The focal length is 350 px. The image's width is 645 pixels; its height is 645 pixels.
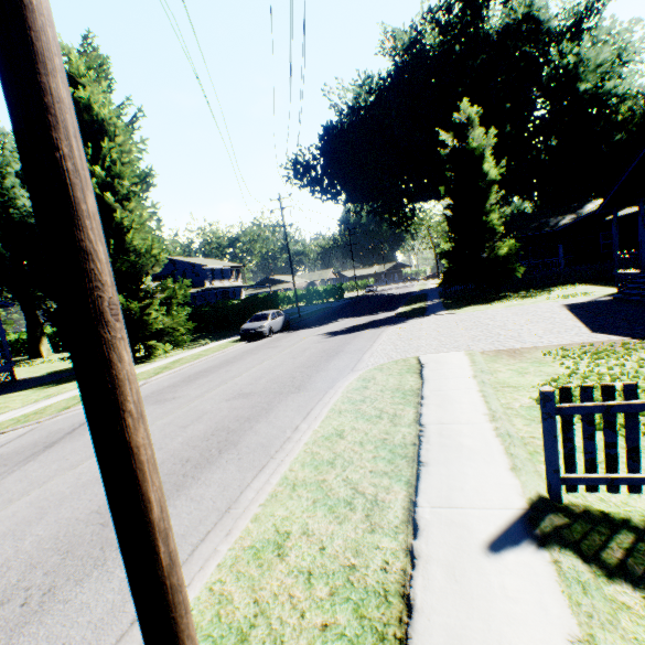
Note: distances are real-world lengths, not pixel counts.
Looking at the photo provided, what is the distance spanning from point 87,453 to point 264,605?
6394mm

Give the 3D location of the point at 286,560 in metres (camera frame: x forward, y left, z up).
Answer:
(3.46, 0.36, -2.39)

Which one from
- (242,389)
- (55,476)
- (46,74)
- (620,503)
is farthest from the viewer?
(242,389)

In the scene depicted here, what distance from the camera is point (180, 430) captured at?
8065 mm

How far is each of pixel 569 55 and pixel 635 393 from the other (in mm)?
47495

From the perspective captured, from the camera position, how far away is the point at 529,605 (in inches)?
102

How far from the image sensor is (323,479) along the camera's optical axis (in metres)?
4.85

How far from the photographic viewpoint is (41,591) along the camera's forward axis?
3.75m

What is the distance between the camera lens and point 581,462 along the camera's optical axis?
448 cm

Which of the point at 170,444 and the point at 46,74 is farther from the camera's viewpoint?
the point at 170,444

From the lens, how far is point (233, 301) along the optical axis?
3625 cm

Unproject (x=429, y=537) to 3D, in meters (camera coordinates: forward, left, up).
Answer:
(3.46, -1.08, -2.17)

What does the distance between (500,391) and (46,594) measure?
7.67 meters

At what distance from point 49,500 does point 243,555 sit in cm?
422

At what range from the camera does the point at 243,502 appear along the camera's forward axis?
482 cm

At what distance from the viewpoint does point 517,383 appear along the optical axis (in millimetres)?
7627

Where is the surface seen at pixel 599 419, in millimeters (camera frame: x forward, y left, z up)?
(5476, -4405, -1553)

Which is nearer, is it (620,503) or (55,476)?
(620,503)

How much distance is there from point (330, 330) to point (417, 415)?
15.4 meters

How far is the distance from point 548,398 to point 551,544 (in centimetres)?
137

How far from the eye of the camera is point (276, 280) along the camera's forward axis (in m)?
77.9

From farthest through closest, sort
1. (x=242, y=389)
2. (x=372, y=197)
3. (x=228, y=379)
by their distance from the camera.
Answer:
1. (x=372, y=197)
2. (x=228, y=379)
3. (x=242, y=389)

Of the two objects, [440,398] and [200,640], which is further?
[440,398]
